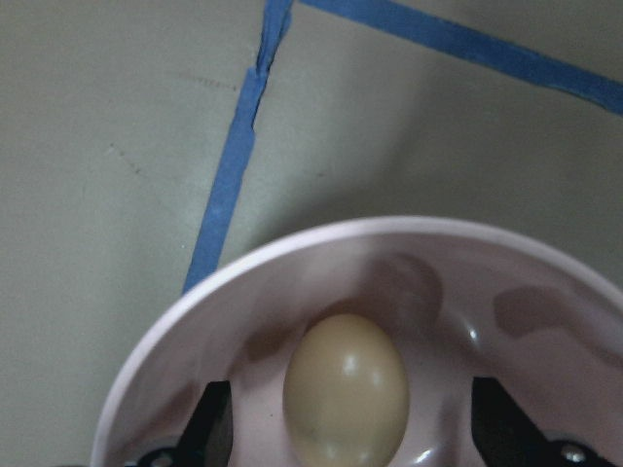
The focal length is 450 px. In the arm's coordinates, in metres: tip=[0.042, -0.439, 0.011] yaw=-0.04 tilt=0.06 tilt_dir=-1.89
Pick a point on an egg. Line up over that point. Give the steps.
Egg: at (347, 391)
Where the gripper would land: (349, 396)
Offset right in the picture ≈ -0.001 m
Offset up in the picture ≈ 0.012 m
Picture right, in the arm's axes = (cos(yaw), sin(yaw)) = (cos(-0.04), sin(-0.04)) = (0.999, -0.040)
Picture up, in the arm's axes = (-sin(yaw), cos(yaw)) = (0.040, 0.999)
Move = offset right × picture right + offset up × picture up = -0.001 × (0.999, -0.040) + 0.012 × (0.040, 0.999) = (-0.001, 0.012) m
Goal = tip + move = (0.042, -0.439) + (-0.001, 0.012) = (0.041, -0.427) m
Distance to move = √((-0.001)² + 0.012²) = 0.012 m
Lined up before moving (within 0.02 m)? 0.012 < 0.02, so yes
